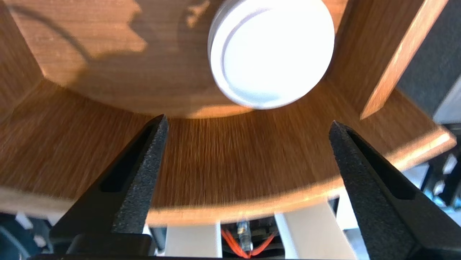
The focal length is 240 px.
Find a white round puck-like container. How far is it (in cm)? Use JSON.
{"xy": [271, 38], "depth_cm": 13.3}
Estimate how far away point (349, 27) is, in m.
0.18
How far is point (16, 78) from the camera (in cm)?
16.7
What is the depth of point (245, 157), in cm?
19.9
